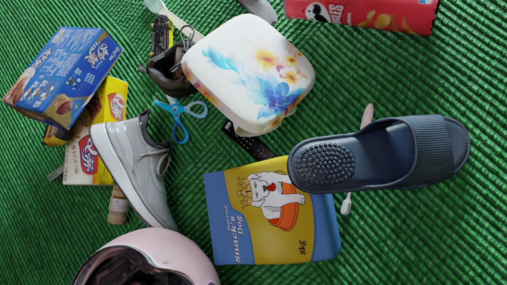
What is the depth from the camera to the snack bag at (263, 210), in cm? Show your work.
Edge pixels: (207, 208), (335, 208)
True size across the view ≈ 20.2 cm
Apparent size = 335 − 207 = 128 px
Focal length ≈ 360 px
Depth = focal length × true size ÷ apparent size = 360 × 20.2 ÷ 128 = 56.8 cm
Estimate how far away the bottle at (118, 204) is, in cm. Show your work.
Edge pixels: (115, 183), (109, 223)
True size across the view ≈ 8.3 cm
Apparent size = √((115 − 109)² + (223 − 183)²) = 40 px
Depth = focal length × true size ÷ apparent size = 360 × 8.3 ÷ 40 = 74.7 cm
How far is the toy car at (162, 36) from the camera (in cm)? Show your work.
Edge pixels: (161, 14), (159, 54)
True size across the view ≈ 8.2 cm
Apparent size = √((161 − 159)² + (54 − 14)²) = 40 px
Depth = focal length × true size ÷ apparent size = 360 × 8.2 ÷ 40 = 73.8 cm
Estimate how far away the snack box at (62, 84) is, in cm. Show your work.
Edge pixels: (101, 28), (30, 118)
True size across the view ≈ 23.4 cm
Apparent size = √((101 − 30)² + (118 − 28)²) = 115 px
Depth = focal length × true size ÷ apparent size = 360 × 23.4 ÷ 115 = 73.3 cm
